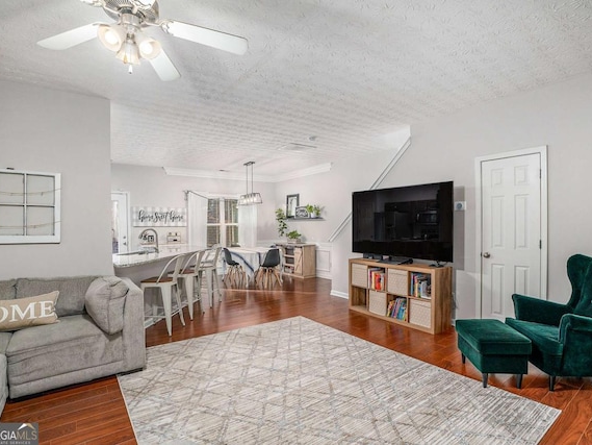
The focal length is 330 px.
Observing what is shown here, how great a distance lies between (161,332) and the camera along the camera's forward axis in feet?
13.1

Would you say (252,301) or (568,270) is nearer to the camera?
(568,270)

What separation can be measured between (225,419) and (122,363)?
46.9 inches

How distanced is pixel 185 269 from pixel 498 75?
4.76 meters

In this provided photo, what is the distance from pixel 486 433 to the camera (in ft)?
6.55

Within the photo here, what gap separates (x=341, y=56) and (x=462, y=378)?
9.32ft

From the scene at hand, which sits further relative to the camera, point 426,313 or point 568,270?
point 426,313

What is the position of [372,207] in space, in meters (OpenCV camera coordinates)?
(1.12, -0.21, 4.73)

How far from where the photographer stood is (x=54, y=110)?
10.8 feet

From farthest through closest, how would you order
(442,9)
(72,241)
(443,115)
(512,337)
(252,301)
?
1. (252,301)
2. (443,115)
3. (72,241)
4. (512,337)
5. (442,9)

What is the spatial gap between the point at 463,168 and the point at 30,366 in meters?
4.62

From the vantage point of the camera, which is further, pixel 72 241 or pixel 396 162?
pixel 396 162

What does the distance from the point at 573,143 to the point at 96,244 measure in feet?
16.0

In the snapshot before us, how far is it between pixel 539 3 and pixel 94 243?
4.21 m

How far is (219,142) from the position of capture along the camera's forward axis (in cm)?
533

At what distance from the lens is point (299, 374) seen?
2.83m

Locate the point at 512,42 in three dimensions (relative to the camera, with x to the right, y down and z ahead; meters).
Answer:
(1.64, -1.36, 2.43)

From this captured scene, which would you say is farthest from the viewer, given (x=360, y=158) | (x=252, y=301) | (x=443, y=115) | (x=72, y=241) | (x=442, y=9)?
(x=360, y=158)

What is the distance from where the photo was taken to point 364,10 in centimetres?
205

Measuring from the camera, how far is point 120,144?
5.37 m

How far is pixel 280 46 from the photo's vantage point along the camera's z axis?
2481 mm

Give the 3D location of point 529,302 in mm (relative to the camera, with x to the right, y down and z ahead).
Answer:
(2173, 746, 2990)

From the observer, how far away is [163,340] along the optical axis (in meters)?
3.72
